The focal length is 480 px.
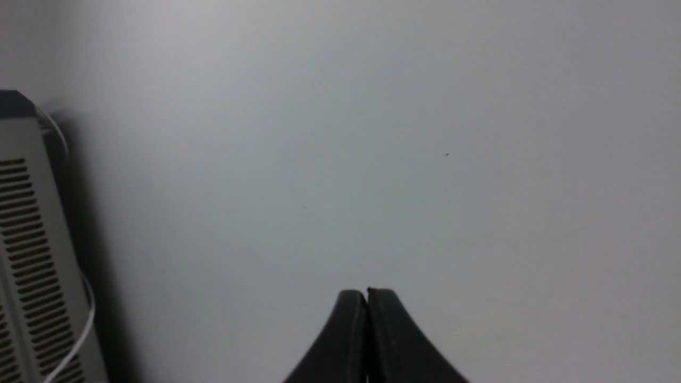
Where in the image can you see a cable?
(92, 309)

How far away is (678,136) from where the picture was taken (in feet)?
1.496
